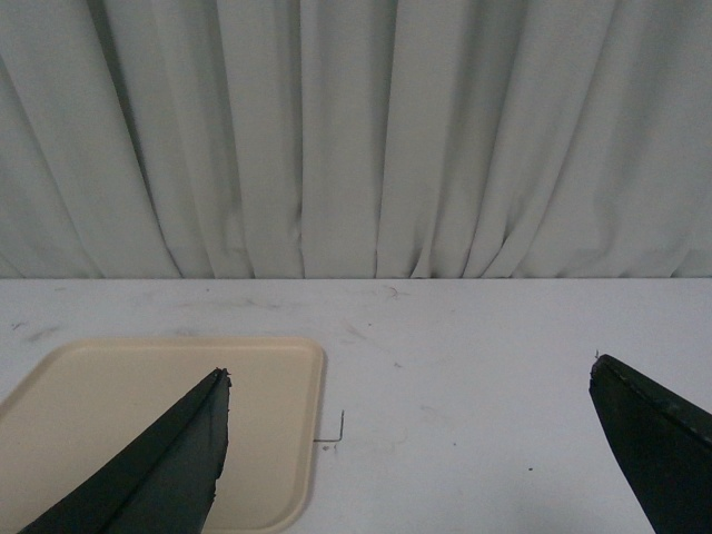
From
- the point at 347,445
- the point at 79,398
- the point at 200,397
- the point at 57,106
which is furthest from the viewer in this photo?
the point at 57,106

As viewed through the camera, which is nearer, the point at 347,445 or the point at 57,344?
the point at 347,445

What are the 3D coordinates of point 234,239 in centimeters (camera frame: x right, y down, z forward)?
(-16.4, -4.4, 59.3)

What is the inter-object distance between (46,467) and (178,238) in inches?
12.15

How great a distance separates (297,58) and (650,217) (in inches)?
18.27

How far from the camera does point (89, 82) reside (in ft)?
1.53

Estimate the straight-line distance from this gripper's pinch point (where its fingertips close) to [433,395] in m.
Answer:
0.36

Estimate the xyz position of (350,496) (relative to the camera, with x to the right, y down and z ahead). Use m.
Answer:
(-0.005, 0.180, 0.353)

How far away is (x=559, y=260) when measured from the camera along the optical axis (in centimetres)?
60.3

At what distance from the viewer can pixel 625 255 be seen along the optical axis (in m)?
0.59

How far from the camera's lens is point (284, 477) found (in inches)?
14.41

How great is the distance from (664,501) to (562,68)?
46.4 centimetres

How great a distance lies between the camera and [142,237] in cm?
59.4

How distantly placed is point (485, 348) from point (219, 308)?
33.6cm

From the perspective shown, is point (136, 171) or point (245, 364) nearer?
point (245, 364)

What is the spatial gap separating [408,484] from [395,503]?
0.066 feet

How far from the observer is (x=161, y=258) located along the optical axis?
620mm

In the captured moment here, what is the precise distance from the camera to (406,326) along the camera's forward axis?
539 mm

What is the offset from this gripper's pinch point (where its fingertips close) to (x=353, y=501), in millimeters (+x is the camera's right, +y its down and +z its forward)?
(-11, 159, 249)

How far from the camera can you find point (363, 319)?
55.3cm

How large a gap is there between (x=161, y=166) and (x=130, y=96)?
0.08m

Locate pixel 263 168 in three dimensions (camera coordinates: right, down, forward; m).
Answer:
(-0.109, -0.121, 0.516)

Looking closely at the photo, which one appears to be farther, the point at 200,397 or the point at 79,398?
the point at 79,398

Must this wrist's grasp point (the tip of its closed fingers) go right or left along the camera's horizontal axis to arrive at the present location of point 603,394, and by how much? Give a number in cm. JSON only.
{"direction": "right", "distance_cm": 4.5}

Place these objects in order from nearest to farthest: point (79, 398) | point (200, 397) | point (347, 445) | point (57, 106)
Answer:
point (200, 397) → point (347, 445) → point (79, 398) → point (57, 106)

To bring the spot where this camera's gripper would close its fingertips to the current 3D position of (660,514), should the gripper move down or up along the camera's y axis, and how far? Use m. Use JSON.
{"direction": "down", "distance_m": 0.021}

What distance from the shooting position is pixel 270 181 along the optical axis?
20.78 inches
